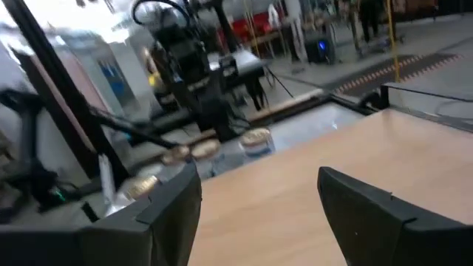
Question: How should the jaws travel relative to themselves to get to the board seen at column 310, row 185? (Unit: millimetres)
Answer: Right by 57mm, down by 69mm and forward by 99mm

